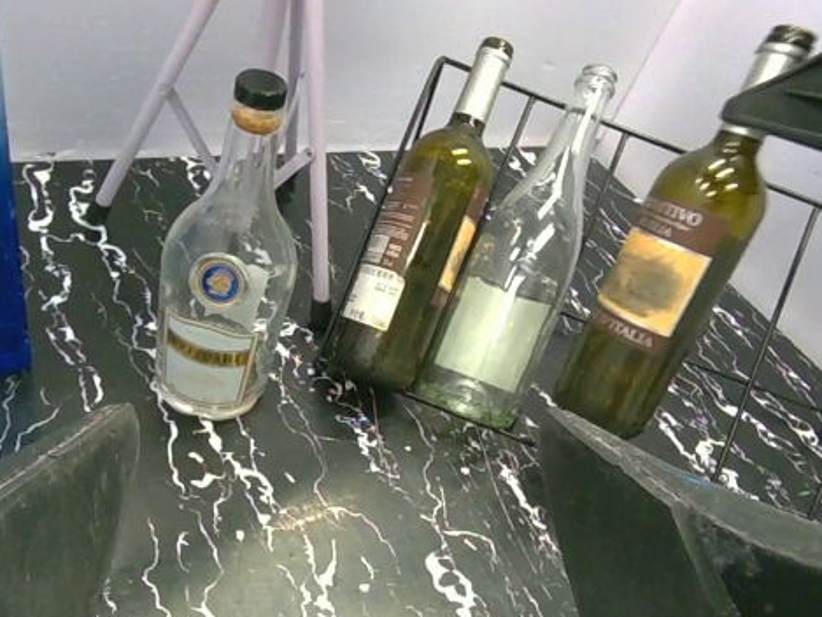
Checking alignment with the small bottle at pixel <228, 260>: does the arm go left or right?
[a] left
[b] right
[a]
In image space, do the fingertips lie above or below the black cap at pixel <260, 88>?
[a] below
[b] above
[a]
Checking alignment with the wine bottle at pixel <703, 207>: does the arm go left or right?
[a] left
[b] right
[b]
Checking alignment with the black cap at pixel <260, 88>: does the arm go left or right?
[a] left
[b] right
[a]
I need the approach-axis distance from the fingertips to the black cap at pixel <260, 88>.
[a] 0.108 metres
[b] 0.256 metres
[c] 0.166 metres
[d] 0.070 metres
[b]
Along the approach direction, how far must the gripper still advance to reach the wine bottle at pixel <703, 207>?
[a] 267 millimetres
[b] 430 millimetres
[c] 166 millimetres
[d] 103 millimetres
[a]
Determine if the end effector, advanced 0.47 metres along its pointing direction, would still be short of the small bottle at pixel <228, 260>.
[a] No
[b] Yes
[a]
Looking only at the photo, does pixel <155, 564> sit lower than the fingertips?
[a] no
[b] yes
[b]
